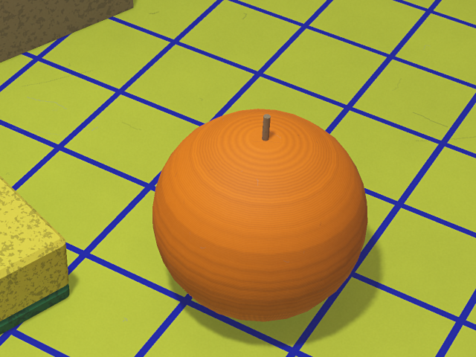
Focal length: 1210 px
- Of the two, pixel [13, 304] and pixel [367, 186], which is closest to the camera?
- Checking pixel [13, 304] against pixel [367, 186], the one with less depth is pixel [13, 304].
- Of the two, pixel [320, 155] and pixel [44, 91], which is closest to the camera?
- Checking pixel [320, 155] against pixel [44, 91], the one with less depth is pixel [320, 155].
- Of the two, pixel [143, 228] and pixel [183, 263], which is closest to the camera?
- Checking pixel [143, 228] against pixel [183, 263], the one with less depth is pixel [183, 263].
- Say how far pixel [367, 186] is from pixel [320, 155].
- The segment joining pixel [367, 186] and pixel [320, 155] has a length of 3.8 inches.
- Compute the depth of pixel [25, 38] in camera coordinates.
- From the viewpoint of this photo, pixel [25, 38] is 22.7 inches away.
